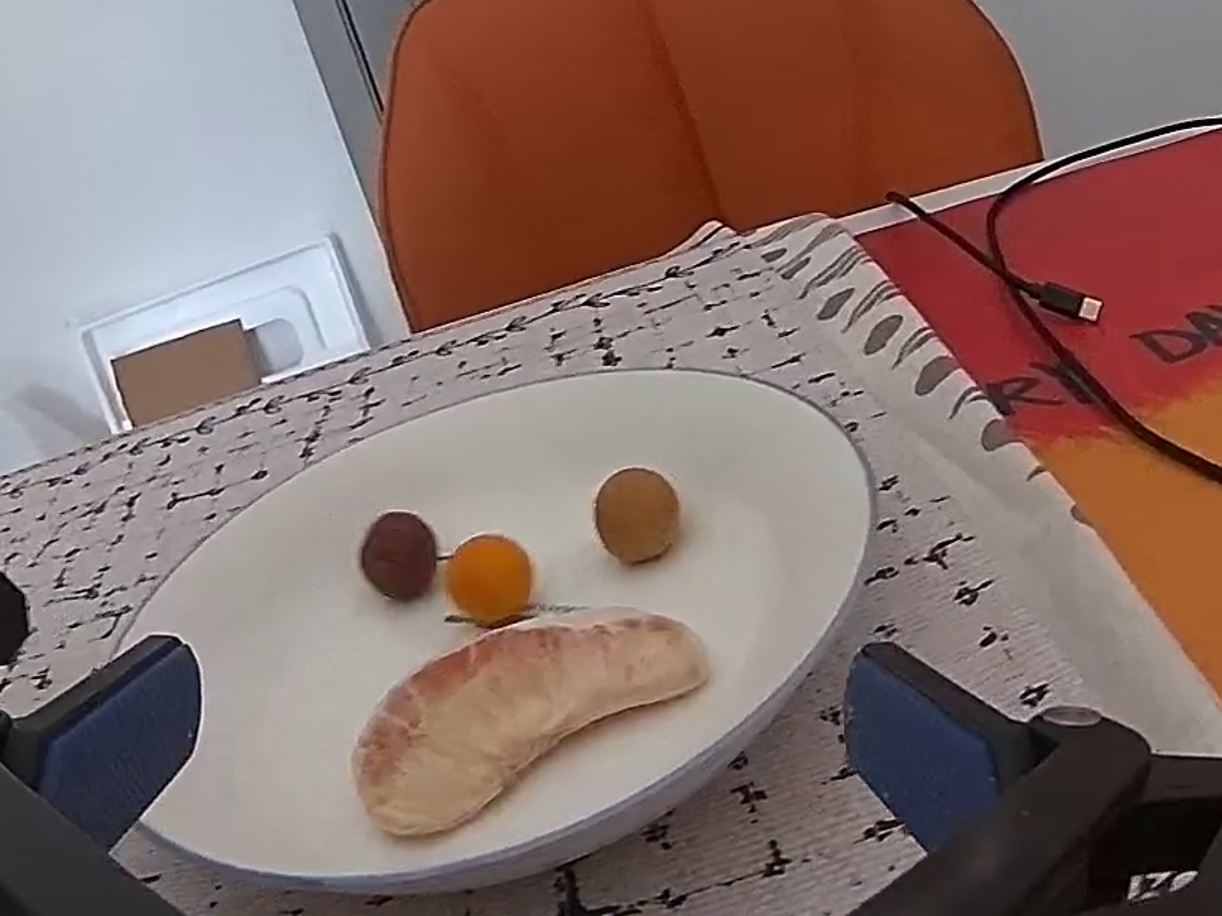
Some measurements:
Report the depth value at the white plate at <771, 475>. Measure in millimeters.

I'd say 297 millimeters.

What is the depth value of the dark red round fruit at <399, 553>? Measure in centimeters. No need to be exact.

About 32 centimeters.

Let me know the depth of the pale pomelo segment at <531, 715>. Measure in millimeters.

I'd say 252 millimeters.

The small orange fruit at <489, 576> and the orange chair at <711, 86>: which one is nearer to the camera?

The nearer one is the small orange fruit.

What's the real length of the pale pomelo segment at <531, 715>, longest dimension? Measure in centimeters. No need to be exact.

About 9 centimeters.

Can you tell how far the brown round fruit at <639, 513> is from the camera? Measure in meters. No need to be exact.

Looks like 0.31 meters.

